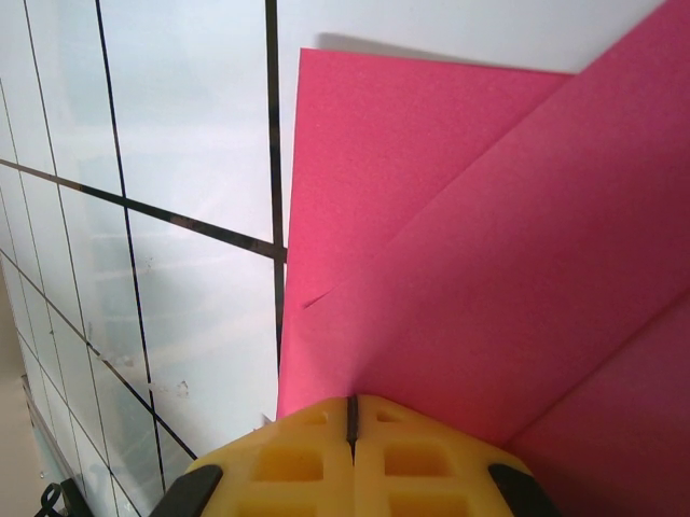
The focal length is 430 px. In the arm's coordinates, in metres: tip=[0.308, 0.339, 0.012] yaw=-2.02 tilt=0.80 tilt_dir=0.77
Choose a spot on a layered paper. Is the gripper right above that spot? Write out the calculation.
Layered paper: at (485, 248)
Spot straight below the gripper: (361, 415)
Error right in the image ≈ 0.028 m
Error up in the image ≈ 0.041 m
Image right, in the arm's axes = (cos(yaw), sin(yaw)) = (cos(-2.02), sin(-2.02)) = (-0.434, -0.901)
Image up, in the arm's axes = (-sin(yaw), cos(yaw)) = (0.901, -0.434)
Move = error right × image right + error up × image up = 0.028 × (-0.434, -0.901) + 0.041 × (0.901, -0.434) = (0.025, -0.043) m
Goal = tip + move = (0.308, 0.339) + (0.025, -0.043) = (0.333, 0.296) m
Length of the move = √(0.025² + (-0.043)²) = 0.050 m
Lined up (within 0.02 m)? 0.050 ≥ 0.02, so no
